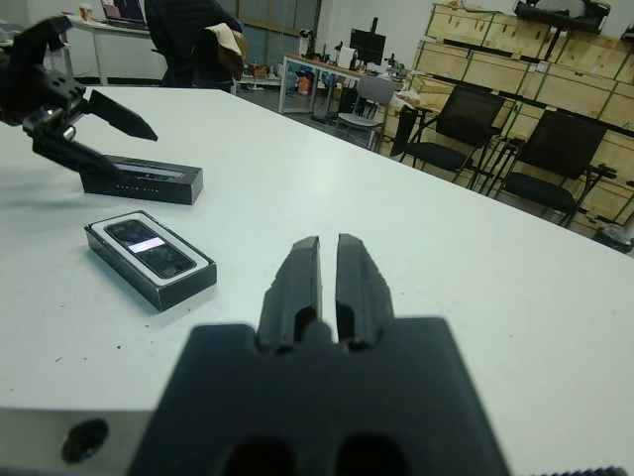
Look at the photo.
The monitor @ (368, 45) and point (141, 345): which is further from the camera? The monitor @ (368, 45)
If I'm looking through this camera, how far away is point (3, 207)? Around 26.8 centimetres
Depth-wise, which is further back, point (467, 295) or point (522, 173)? Point (522, 173)
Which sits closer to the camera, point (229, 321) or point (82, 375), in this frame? Point (82, 375)
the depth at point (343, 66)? Around 326.7 centimetres
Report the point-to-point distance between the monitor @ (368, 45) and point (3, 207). Around 395.8 centimetres
